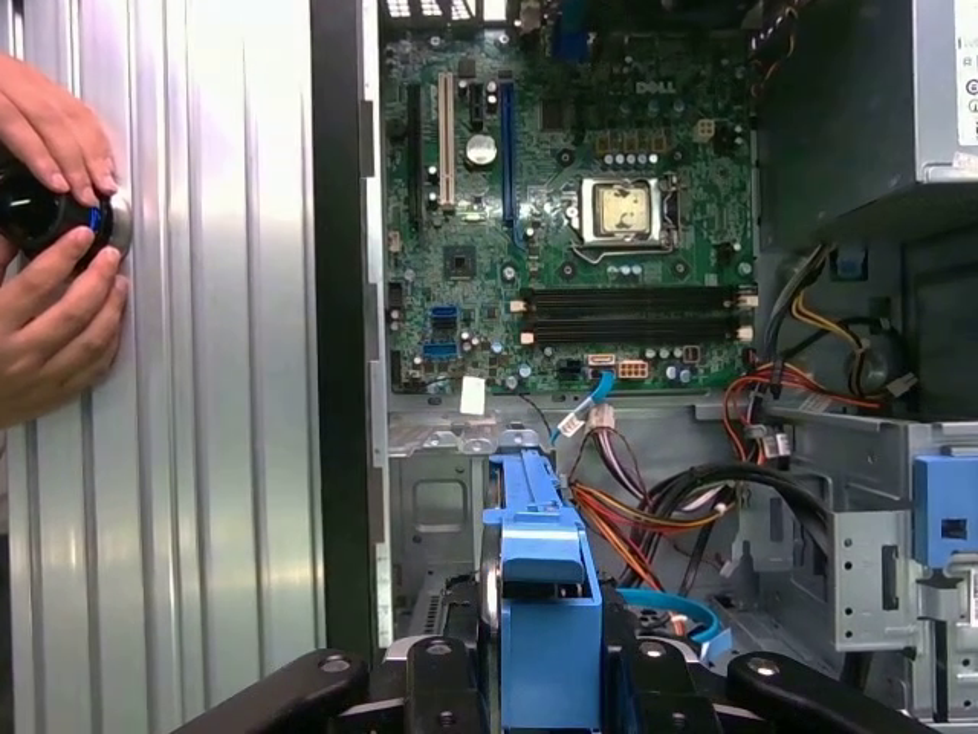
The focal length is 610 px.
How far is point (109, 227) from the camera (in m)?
0.40
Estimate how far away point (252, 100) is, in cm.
41.9
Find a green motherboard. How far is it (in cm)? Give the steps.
Pixel: (572, 214)
Opposite edges: (566, 61), (573, 388)
Size in the image = sqrt((573 - 566)^2 + (388 - 61)^2) = 327 px
Physical size: about 21.9 cm
Distance = focal length * physical size / size in the image = 610 * 21.9 / 327 = 40.9 cm
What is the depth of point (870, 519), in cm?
26.1
